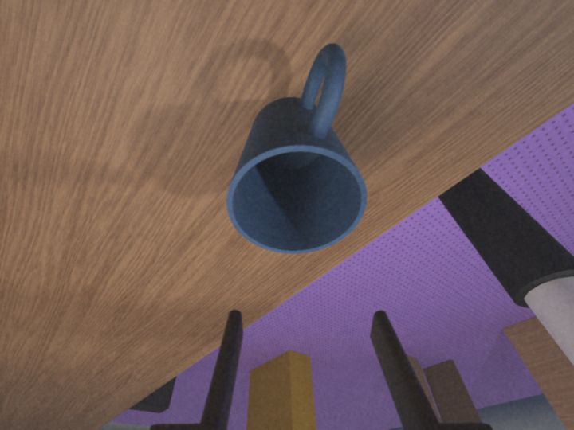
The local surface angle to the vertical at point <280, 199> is 5 degrees.
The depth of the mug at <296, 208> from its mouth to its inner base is 0.087 m.
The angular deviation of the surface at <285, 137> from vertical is 5 degrees.
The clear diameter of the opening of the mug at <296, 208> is 0.073 m.
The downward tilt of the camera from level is 48 degrees.
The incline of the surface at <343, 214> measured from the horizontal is 85 degrees.
